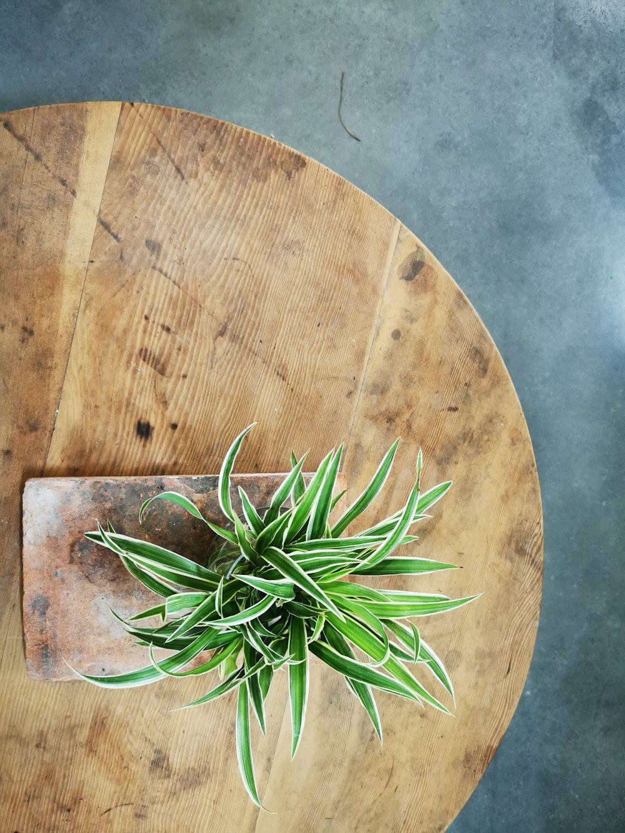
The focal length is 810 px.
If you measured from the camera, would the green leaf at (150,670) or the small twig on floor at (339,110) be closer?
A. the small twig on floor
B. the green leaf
B.
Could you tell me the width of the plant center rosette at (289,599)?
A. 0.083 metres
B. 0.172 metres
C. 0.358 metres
C.
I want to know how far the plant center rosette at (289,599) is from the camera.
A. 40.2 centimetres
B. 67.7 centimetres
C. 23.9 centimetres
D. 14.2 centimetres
B.
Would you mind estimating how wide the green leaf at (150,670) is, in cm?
1.2 centimetres.
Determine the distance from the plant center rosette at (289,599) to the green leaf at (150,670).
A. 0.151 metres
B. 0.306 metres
A.
